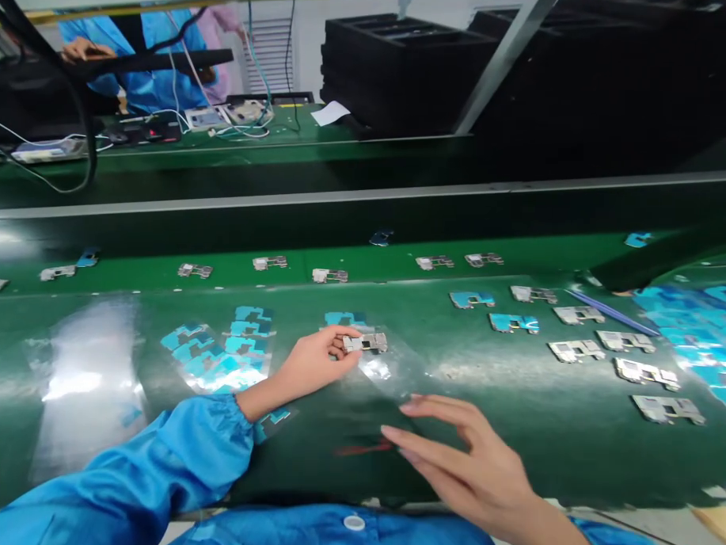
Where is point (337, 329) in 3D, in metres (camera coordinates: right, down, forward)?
(-0.038, 0.106, 0.358)

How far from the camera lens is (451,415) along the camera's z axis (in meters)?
0.239

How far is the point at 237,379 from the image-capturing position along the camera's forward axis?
1.097ft

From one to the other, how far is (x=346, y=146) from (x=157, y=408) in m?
0.997

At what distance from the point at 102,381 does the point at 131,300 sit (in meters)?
0.180

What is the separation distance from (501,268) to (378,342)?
0.344 m

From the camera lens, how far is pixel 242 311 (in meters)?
0.400

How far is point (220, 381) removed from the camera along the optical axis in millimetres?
327

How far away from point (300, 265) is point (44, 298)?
0.510m

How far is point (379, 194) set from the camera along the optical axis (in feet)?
2.422

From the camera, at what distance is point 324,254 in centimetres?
52.6

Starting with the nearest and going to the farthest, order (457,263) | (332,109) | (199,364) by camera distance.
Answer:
(199,364) < (457,263) < (332,109)

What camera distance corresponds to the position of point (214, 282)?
43.2 cm

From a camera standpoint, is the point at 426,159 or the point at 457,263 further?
the point at 426,159

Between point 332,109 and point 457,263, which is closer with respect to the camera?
point 457,263

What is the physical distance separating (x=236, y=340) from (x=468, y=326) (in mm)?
385

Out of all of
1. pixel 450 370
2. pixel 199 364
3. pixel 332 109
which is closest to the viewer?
pixel 199 364

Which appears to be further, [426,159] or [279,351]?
[426,159]

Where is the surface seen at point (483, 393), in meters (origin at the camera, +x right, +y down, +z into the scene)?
(0.160, 0.226, 0.411)

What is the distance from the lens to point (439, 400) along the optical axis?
0.255 m

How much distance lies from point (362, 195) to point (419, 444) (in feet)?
2.256

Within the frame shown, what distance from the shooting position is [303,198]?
75.4 centimetres

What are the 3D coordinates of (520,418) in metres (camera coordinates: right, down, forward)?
(0.201, 0.260, 0.403)
